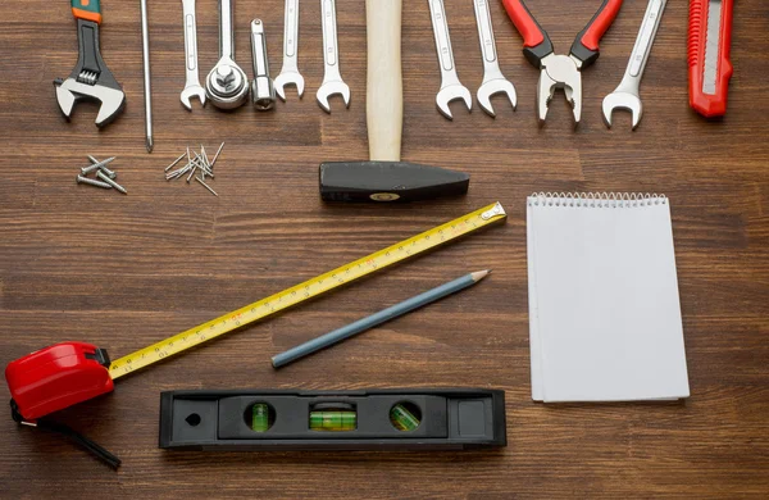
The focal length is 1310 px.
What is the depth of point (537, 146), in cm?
99.1
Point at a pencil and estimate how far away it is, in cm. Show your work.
Position in the image: (377, 318)
Opposite edges: (272, 362), (490, 272)
Size in the image = sqrt((490 - 272)^2 + (362 - 272)^2) = 236 px
Actual size: about 16.7 cm
Depth = focal length * actual size / size in the image = 1310 * 16.7 / 236 = 92.7 cm
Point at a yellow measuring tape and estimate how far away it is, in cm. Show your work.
Position in the image: (309, 291)
Opposite edges: (109, 372), (501, 210)
Size in the image = sqrt((501 - 109)^2 + (372 - 210)^2) = 424 px
Actual size: about 30.4 cm
Depth = focal length * actual size / size in the image = 1310 * 30.4 / 424 = 93.9 cm
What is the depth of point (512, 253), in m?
0.962
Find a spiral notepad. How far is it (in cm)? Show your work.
Position in the image: (604, 299)
Opposite edges: (588, 194), (617, 399)
Size in the image = sqrt((617 - 588)^2 + (399 - 194)^2) = 207 px
Actual size: about 15.0 cm
Depth = focal length * actual size / size in the image = 1310 * 15.0 / 207 = 94.9 cm
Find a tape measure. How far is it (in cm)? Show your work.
Position in the image: (98, 372)
Opposite edges: (13, 399), (505, 214)
Size in the image = sqrt((505 - 13)^2 + (399 - 214)^2) = 526 px
Actual size: about 35.8 cm
Depth = focal length * actual size / size in the image = 1310 * 35.8 / 526 = 89.2 cm
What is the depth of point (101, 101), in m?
0.984
